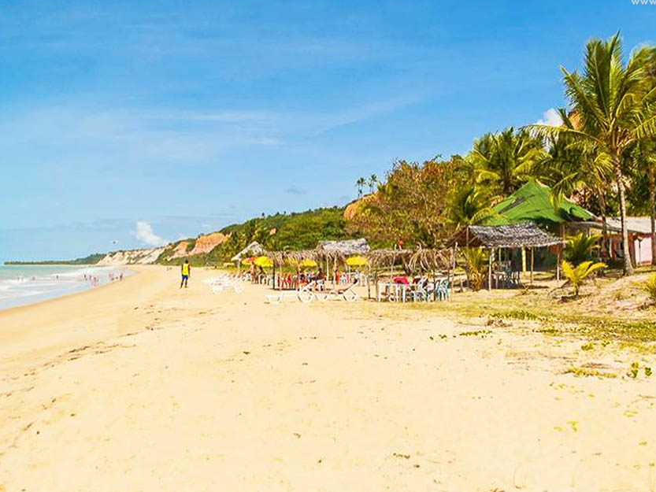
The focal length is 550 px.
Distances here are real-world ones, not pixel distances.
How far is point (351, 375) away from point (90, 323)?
11.6m

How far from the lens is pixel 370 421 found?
17.4 ft

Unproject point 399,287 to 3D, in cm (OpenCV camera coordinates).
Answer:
(235, 135, 1770)

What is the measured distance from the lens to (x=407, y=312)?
46.1 ft

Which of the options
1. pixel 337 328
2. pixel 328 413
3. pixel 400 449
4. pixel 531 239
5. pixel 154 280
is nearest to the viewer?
pixel 400 449

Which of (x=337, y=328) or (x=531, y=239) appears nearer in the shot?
(x=337, y=328)

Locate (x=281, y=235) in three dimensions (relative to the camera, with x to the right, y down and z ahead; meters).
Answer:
(-5.00, -1.16, 60.92)

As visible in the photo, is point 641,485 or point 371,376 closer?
point 641,485

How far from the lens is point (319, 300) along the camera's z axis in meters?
18.5

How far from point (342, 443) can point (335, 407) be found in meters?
0.94

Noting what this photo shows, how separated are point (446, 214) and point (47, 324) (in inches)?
758

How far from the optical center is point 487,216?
90.2 feet

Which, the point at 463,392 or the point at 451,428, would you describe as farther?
the point at 463,392

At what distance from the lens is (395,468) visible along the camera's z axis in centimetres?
429

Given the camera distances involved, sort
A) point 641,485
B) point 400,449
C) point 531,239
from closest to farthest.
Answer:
1. point 641,485
2. point 400,449
3. point 531,239

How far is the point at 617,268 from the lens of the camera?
22595 millimetres

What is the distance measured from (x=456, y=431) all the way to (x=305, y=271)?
30445 millimetres

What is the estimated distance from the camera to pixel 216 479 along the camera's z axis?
434cm

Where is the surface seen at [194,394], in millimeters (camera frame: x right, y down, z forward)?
(-1540, 1727, 6615)

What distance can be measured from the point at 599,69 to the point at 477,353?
47.7 ft

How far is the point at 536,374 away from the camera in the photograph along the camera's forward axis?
6.45 metres

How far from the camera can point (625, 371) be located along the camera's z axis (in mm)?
6249

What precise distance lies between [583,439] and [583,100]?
17.0 metres
